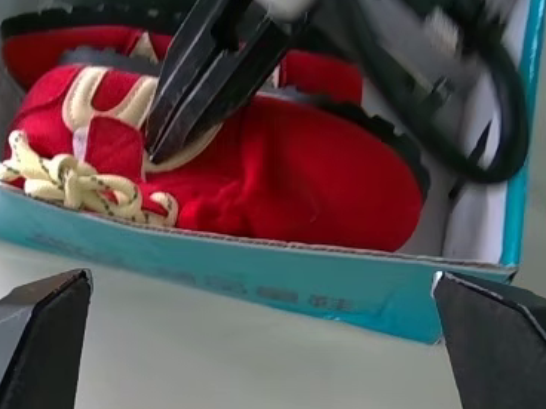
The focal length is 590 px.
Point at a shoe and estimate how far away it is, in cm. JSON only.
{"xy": [293, 172], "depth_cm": 21.1}
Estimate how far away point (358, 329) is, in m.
0.220
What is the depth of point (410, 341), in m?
0.217
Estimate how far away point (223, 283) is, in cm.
21.7
